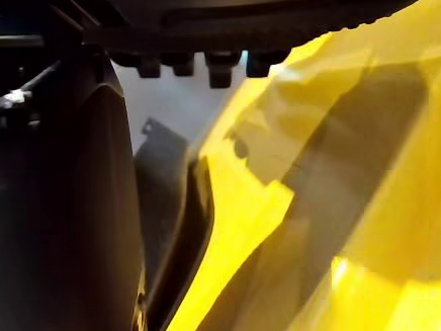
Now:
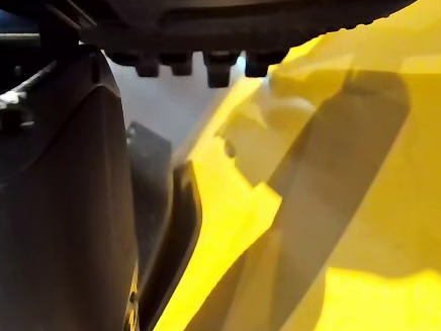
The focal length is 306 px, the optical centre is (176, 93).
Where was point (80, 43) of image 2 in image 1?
on the gripper
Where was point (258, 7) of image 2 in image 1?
on the gripper
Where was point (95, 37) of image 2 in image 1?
on the gripper
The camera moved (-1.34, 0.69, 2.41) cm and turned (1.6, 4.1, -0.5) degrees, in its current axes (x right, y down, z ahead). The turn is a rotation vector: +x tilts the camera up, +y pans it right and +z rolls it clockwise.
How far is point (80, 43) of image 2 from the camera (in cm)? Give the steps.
Same point in image 1: it moves with the camera, so can't triangulate
Depth by eye ≈ 6.7 cm
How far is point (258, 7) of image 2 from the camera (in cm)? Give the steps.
Same point in image 1: it moves with the camera, so can't triangulate
Depth by eye ≈ 6.5 cm
